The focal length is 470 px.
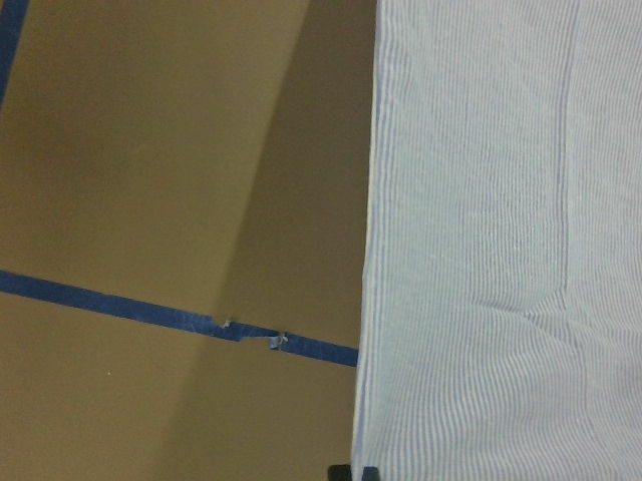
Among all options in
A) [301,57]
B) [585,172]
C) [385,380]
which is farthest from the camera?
[585,172]

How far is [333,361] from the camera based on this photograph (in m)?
0.25

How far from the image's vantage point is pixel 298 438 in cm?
23.9

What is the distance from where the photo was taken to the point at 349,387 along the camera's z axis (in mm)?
244

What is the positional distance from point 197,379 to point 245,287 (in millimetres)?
51

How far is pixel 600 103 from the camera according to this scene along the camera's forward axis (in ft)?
0.85

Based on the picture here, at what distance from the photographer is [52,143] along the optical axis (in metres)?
0.21

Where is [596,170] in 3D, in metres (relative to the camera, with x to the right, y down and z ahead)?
(0.154, -0.041, 0.261)

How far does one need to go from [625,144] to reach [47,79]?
0.30 m

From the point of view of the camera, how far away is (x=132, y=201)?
0.22 meters

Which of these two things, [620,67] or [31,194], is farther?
[620,67]

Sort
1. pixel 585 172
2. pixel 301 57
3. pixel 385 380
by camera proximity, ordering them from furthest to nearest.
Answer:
pixel 585 172
pixel 301 57
pixel 385 380

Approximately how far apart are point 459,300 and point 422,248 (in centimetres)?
3.2

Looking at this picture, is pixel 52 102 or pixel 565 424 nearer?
pixel 52 102

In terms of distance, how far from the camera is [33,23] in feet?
0.68

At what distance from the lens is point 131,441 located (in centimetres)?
22.4

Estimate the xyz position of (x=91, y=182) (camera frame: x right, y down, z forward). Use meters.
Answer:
(-0.108, -0.028, 0.219)

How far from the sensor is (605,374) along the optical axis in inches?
9.97

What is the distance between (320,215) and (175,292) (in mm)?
82

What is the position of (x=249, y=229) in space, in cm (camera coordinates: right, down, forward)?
(-3.6, -0.7, 23.5)

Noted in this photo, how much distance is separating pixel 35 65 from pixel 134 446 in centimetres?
18.3

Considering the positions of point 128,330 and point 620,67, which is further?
point 620,67

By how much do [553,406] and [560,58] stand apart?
7.29 inches
